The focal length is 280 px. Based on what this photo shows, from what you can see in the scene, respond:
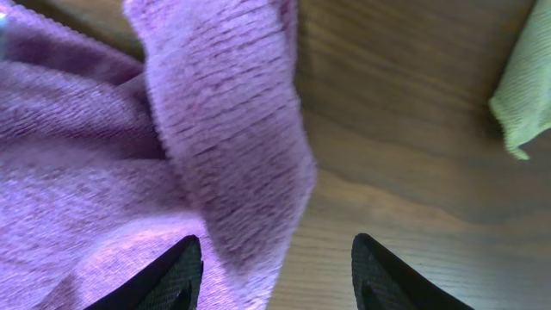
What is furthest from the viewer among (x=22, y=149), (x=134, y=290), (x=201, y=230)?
(x=201, y=230)

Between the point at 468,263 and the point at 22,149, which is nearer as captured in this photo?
the point at 22,149

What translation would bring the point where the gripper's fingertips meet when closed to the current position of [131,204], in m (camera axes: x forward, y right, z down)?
(0.017, -0.057, -0.014)

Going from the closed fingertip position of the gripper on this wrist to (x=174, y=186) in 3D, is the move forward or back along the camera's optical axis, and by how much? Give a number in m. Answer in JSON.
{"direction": "forward", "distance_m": 0.023}

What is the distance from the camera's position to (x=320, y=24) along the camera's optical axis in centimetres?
13.5

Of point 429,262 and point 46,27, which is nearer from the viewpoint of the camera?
point 46,27

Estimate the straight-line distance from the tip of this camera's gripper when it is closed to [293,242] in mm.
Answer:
59

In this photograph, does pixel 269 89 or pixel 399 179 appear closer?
pixel 269 89

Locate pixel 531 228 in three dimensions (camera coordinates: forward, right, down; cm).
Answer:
(19.6, 18.3, 5.3)

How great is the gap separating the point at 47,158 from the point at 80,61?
0.041 meters

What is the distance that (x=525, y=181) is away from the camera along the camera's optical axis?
18.7cm

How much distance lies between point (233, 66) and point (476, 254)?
0.656ft

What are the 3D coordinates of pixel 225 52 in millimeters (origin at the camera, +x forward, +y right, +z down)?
(106, -18, -38)

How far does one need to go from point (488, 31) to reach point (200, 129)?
6.78 inches

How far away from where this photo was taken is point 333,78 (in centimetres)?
14.1

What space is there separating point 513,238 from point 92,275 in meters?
0.259

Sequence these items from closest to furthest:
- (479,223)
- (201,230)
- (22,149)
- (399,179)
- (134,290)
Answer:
(134,290) → (22,149) → (201,230) → (399,179) → (479,223)

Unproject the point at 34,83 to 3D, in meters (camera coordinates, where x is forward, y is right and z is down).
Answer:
(0.103, -0.089, -0.026)

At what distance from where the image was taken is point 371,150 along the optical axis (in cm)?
15.4

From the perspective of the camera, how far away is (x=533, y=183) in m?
0.189

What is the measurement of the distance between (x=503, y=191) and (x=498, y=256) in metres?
0.047

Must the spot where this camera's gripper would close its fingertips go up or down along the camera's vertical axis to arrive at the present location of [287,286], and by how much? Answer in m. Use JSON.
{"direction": "down", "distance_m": 0.039}

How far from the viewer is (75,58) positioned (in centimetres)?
11.1

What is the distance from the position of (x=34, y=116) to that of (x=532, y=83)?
9.54 inches

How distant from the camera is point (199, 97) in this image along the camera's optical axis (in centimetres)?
10.8

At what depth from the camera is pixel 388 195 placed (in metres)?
0.161

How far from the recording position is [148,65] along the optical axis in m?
0.107
